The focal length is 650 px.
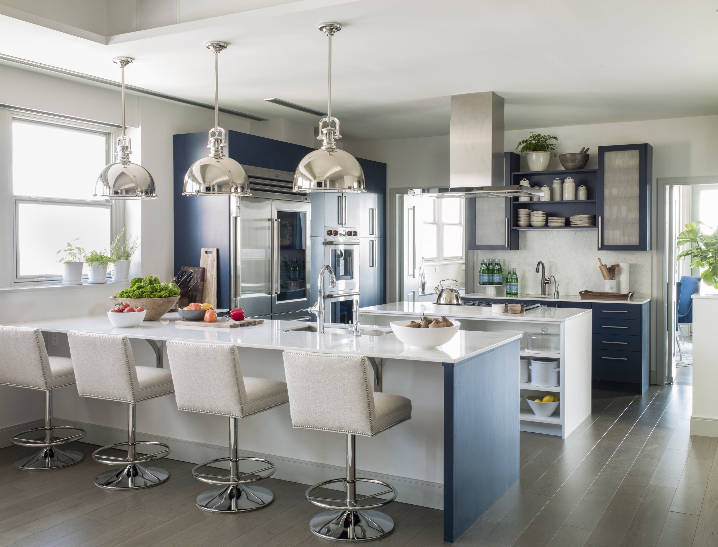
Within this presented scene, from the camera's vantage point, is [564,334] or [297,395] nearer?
[297,395]

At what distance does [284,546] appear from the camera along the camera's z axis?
2871 millimetres

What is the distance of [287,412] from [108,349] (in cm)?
104

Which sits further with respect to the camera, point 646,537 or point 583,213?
point 583,213

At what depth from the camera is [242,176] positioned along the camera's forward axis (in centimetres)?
377

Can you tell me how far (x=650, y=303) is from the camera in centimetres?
647

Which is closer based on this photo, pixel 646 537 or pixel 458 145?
pixel 646 537

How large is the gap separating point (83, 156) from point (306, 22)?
2.49 metres

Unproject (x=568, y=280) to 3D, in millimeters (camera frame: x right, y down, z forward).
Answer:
(2219, 72, 6891)

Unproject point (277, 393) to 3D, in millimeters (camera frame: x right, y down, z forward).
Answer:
(-424, 624, 3387)

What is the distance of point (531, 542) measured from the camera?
9.48 feet

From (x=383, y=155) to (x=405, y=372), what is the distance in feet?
15.5

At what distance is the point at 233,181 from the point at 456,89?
223 cm

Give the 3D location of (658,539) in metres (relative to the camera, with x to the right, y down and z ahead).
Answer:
(1.35, 1.20, 2.92)

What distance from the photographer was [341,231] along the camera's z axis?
6637 mm

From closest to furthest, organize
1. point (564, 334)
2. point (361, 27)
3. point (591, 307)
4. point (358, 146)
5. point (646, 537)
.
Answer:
point (646, 537), point (361, 27), point (564, 334), point (591, 307), point (358, 146)

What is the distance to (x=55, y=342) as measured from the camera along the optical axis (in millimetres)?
4586

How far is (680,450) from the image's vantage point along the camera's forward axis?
427 centimetres

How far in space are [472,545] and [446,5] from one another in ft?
8.47

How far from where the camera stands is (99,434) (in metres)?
4.43

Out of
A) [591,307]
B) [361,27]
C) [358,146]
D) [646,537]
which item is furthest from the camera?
[358,146]

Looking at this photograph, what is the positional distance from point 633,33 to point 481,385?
2.22m

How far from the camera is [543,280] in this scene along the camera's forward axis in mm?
6875
